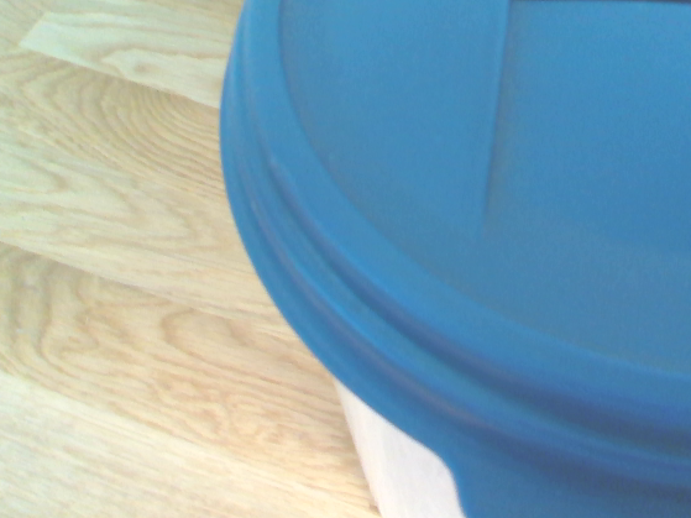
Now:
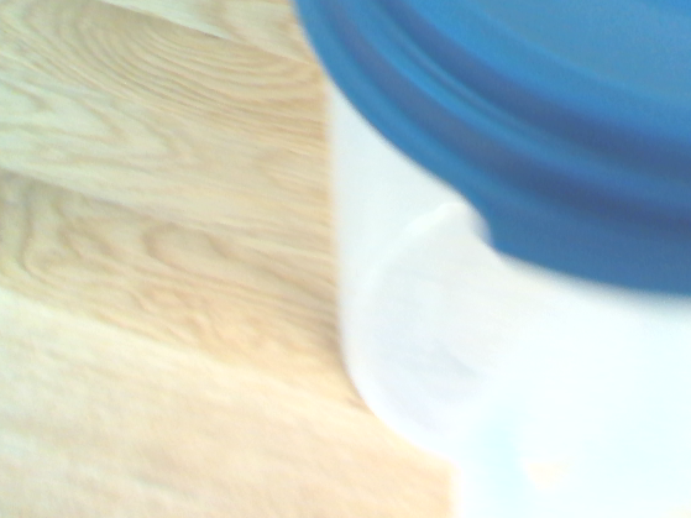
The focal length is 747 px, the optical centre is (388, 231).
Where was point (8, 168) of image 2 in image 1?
[27, 251]
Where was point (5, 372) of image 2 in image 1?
[19, 468]
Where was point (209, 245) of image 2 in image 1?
[228, 332]
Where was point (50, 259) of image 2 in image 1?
[67, 347]
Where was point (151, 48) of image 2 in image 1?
[173, 126]
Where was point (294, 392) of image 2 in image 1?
[314, 492]
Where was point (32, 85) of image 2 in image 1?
[53, 165]
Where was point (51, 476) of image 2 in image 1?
out of view
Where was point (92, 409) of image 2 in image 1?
[106, 510]
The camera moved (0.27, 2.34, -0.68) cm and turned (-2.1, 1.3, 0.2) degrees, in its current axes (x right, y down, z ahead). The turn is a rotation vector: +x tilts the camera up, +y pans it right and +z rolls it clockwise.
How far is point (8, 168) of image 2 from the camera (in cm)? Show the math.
Match in image 1: (27, 251)
Lens distortion: small
With the camera's turn undone = (27, 251) rotated by (2.1, -1.3, -0.2) degrees = (6, 225)
Parallax in y = 225 - 168 = 57 px
Pixels from centre = 225 - 231 = -6 px
Depth = (focal length × move down - pixels from centre × move ahead) / parallax = (747 × 2.34 - (-6) × (-0.68)) / 57 = (1747.98 - 4.08) / 57 = 1743.9 / 57 = 30.6 cm
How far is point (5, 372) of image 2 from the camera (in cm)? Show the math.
Match in image 1: (19, 468)
Lens distortion: small
With the camera's turn undone = (19, 468) rotated by (2.1, -1.3, -0.2) degrees = (3, 442)
Parallax in y = 442 - 372 = 70 px
Pixels from centre = 442 - 231 = 211 px
Depth = (focal length × move down - pixels from centre × move ahead) / parallax = (747 × 2.34 - 211 × (-0.68)) / 70 = (1747.98 - (-143.48)) / 70 = 1891.46 / 70 = 27.0 cm
